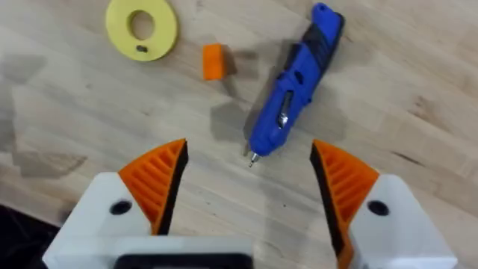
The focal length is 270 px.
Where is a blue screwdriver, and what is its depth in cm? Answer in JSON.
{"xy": [293, 82], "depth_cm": 33.9}
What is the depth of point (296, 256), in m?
0.45
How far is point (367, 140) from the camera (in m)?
0.40
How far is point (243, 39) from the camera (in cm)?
36.4
